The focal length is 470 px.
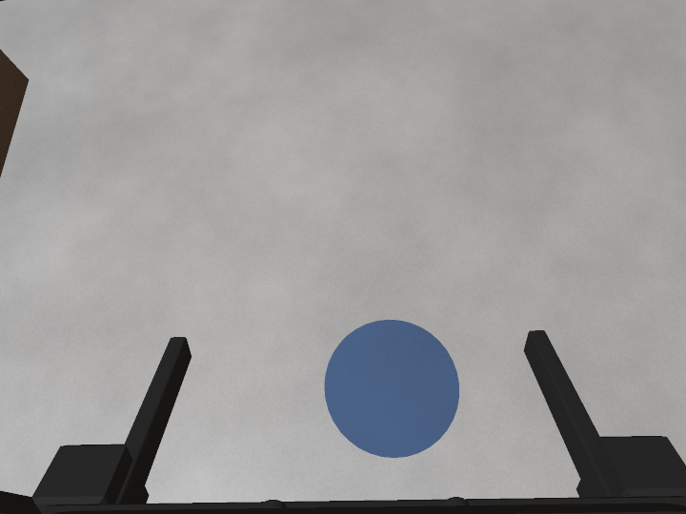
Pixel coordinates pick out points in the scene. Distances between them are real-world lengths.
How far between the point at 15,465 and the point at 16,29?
0.222m

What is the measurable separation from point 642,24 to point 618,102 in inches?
1.97

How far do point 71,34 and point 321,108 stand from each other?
0.144 m

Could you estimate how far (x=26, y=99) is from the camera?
0.233m

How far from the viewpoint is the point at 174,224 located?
200 millimetres

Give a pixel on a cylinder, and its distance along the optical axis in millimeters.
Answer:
(392, 388), 132 millimeters

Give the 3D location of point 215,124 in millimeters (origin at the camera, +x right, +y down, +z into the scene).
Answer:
(-59, -62, 219)

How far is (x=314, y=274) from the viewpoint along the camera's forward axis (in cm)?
18.7

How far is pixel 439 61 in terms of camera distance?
0.225 meters

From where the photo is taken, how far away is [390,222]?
194 mm

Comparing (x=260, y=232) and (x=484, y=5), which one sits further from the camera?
(x=484, y=5)

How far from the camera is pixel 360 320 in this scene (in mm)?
179

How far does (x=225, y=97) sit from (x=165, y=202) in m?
0.060

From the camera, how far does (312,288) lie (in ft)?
0.607

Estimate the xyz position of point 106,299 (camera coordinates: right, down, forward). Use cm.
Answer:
(-9.5, 1.7, 18.9)

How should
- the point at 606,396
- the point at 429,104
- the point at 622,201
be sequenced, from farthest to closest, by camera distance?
the point at 429,104 → the point at 622,201 → the point at 606,396

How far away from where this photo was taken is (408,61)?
0.226 m

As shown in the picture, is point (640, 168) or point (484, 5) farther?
point (484, 5)
